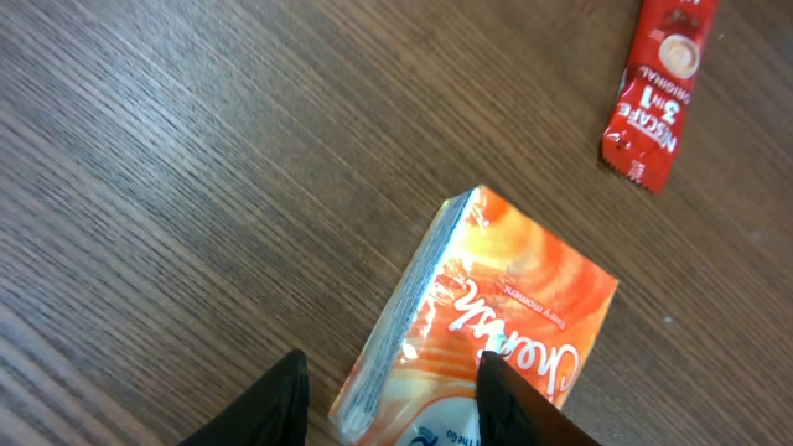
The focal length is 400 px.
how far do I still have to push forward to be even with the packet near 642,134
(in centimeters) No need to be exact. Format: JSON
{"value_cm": 8}
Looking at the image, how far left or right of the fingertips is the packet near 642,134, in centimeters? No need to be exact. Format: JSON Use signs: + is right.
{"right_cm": 9}
